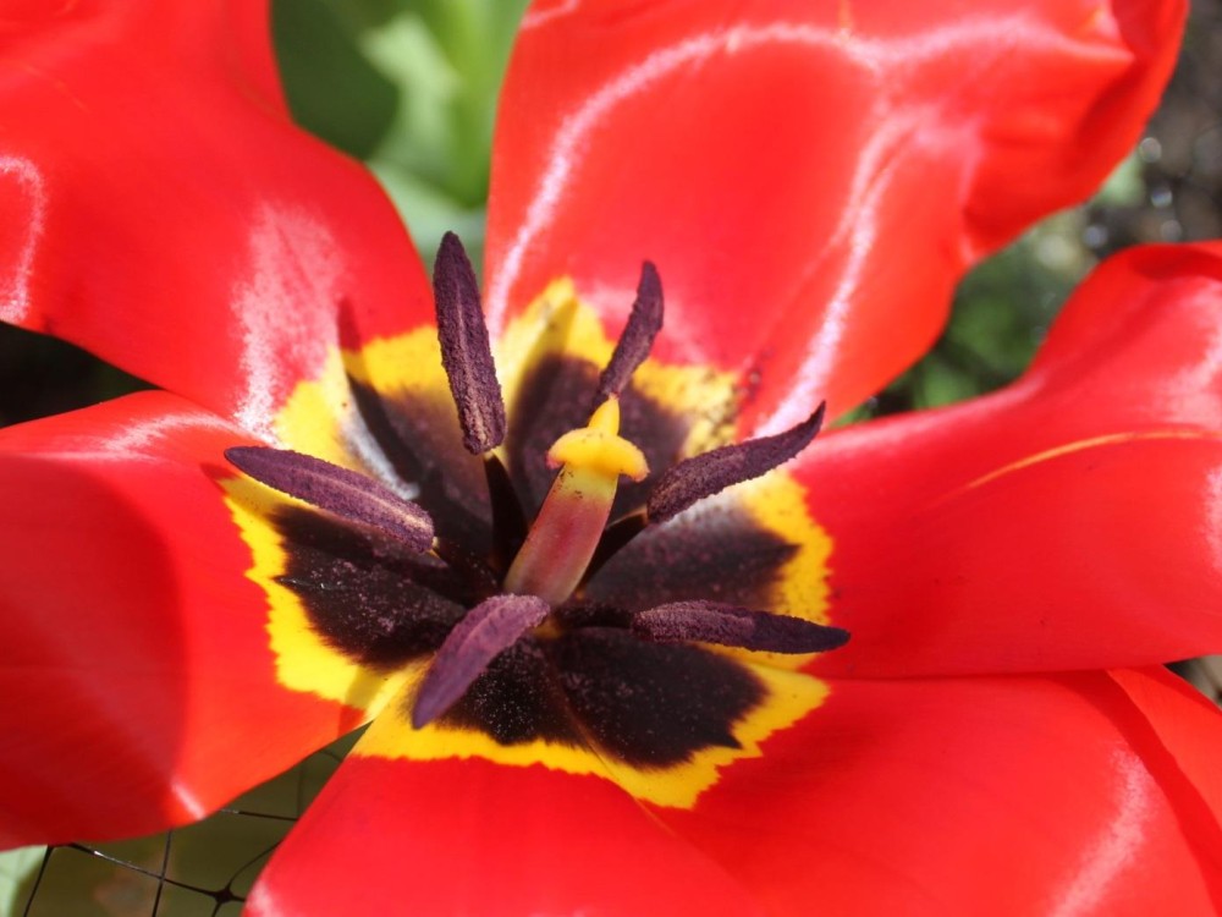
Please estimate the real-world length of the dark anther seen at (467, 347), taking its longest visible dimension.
about 0.017 metres

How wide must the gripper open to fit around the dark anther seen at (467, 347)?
about 0.003 metres

